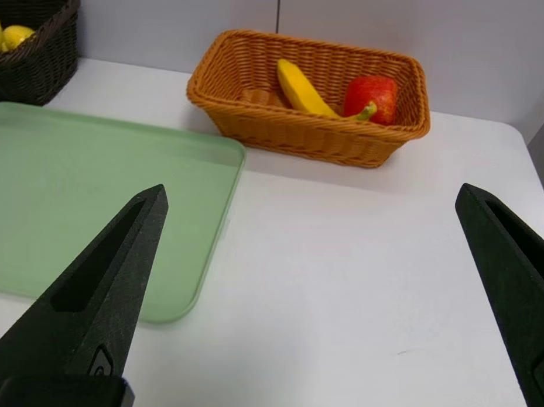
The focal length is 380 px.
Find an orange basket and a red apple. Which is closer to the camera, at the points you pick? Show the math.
Orange basket: at (234, 89), depth ~ 56.9 cm
Red apple: at (369, 88), depth ~ 47.3 cm
Compare the depths: 47.3 < 56.9
Closer: red apple
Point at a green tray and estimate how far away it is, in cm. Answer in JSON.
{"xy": [26, 180], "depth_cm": 45.4}
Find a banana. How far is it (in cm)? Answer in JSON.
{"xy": [304, 98], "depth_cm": 52.1}
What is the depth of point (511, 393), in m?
0.33
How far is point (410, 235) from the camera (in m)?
0.44
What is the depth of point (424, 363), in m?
0.34
